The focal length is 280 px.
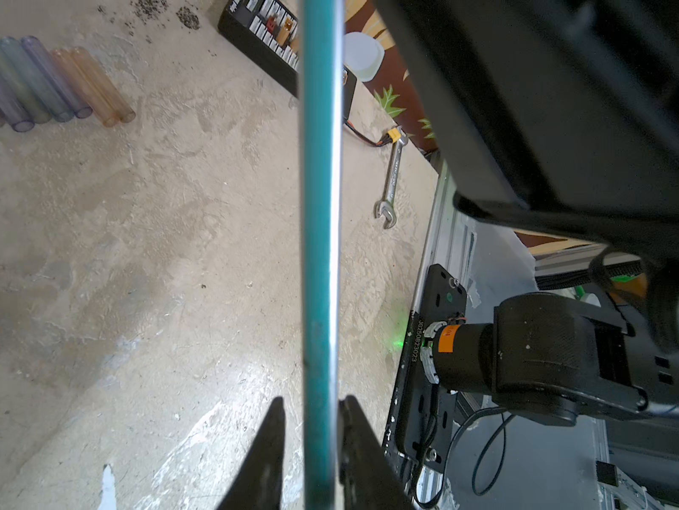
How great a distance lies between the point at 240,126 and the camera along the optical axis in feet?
0.789

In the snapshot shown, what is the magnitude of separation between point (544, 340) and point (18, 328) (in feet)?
1.070

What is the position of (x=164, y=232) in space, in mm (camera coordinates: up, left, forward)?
(14, 120, 185)

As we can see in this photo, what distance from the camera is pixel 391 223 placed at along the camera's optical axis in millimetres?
335

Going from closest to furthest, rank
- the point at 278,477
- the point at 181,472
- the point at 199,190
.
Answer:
the point at 278,477, the point at 181,472, the point at 199,190

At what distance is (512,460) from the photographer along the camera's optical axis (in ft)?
1.287

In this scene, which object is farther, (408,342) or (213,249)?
(408,342)

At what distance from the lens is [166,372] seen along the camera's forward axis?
0.170m

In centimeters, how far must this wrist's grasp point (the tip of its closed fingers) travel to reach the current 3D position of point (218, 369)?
12.2

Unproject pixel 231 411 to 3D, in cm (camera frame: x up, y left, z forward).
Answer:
(-10.0, 7.4, 19.0)

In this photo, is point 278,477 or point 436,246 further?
point 436,246

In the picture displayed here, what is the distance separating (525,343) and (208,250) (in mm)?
246

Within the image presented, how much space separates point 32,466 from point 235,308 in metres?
0.123

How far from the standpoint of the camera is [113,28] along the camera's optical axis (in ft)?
0.622

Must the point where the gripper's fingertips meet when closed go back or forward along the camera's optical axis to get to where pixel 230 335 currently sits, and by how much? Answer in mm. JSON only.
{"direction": "forward", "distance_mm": 104}

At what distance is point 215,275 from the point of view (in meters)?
0.201

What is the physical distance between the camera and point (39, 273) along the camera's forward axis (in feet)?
0.462

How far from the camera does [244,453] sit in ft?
0.622

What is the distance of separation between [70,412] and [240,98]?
0.241 metres

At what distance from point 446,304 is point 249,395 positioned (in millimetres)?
254

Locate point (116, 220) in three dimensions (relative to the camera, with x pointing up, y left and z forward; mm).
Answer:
(20, 142, 168)

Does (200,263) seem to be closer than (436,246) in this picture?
Yes

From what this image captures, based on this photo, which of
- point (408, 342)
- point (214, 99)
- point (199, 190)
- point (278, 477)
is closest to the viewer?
point (278, 477)

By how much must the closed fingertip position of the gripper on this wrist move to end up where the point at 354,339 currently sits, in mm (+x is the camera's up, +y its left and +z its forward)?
(-25, -22, 177)

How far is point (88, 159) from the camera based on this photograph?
0.541 ft

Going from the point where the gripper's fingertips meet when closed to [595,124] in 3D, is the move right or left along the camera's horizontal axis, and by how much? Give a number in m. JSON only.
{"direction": "right", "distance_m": 0.046}

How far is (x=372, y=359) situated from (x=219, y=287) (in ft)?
0.527
